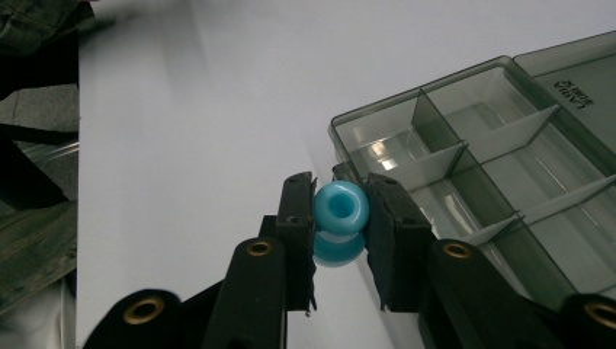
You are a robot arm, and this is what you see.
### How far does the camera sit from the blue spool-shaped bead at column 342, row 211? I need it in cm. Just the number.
9.5

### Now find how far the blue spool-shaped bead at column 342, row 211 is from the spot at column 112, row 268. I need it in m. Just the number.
0.199

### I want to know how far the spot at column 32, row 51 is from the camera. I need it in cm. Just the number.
31.3

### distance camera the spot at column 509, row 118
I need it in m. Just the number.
0.228

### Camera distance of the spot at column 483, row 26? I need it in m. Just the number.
0.282

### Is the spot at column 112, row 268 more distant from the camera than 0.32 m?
no

